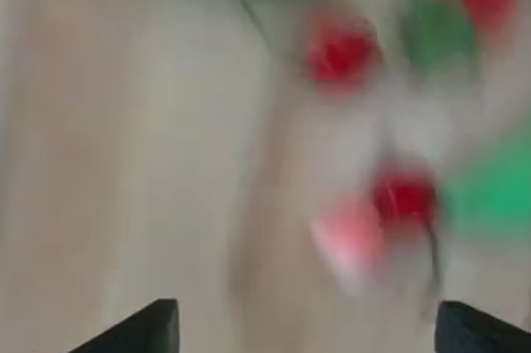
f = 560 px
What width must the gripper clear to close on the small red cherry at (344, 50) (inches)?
about 1.0 in

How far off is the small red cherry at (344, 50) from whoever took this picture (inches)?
about 7.3 in

